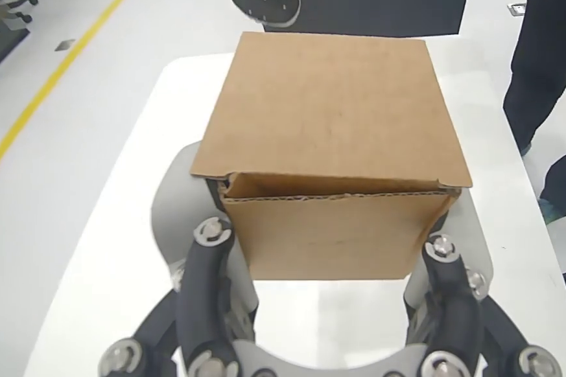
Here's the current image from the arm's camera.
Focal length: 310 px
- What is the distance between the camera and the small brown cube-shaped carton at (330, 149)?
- Around 9.3 cm.
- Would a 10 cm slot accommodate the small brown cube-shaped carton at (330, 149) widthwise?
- Yes.
